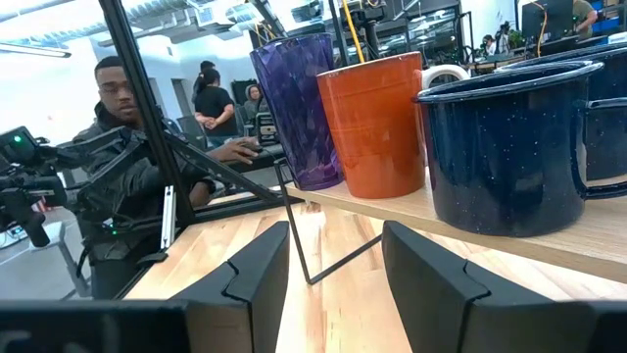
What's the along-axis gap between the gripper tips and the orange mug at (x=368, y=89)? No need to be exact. That'd be 17 cm.
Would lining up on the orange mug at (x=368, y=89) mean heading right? yep
